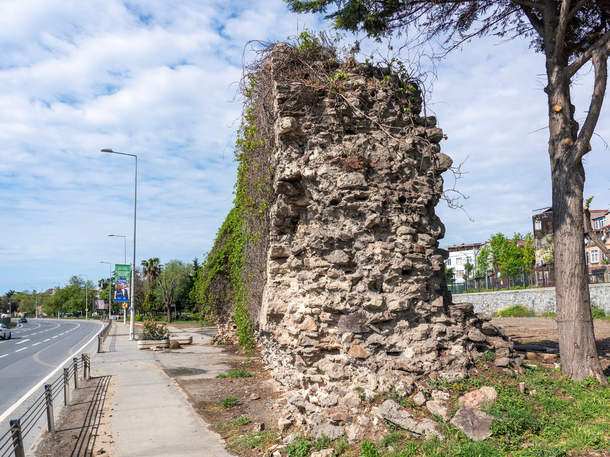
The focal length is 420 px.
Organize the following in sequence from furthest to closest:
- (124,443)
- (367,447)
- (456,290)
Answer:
(456,290) → (124,443) → (367,447)

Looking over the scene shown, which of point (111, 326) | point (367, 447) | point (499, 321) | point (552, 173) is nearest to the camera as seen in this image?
point (367, 447)

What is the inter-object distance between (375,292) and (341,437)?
2245mm

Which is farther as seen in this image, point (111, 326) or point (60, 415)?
point (111, 326)

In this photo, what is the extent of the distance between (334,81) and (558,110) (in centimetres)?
382

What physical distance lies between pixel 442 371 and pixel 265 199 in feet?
16.9

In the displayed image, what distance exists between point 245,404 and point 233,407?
25 centimetres

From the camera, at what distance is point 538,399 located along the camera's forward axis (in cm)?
577

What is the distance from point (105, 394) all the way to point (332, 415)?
20.6ft

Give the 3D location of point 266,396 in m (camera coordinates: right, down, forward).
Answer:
(-0.78, 3.38, 8.54)

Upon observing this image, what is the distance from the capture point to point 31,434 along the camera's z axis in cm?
751

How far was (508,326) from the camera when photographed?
624 inches

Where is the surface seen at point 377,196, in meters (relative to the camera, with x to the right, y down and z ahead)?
(1.21, -0.53, 7.13)

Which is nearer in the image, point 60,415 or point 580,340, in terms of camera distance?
point 580,340

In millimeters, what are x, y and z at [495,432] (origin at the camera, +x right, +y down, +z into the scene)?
(2229, 2386, 5040)

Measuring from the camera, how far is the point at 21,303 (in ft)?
19.0

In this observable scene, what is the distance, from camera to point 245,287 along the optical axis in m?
12.8

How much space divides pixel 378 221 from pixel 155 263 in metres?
63.1

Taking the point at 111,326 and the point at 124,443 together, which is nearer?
the point at 124,443

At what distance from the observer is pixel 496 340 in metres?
6.96

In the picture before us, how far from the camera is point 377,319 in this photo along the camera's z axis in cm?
663

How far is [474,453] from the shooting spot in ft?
15.5

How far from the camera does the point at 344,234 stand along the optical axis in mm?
7038
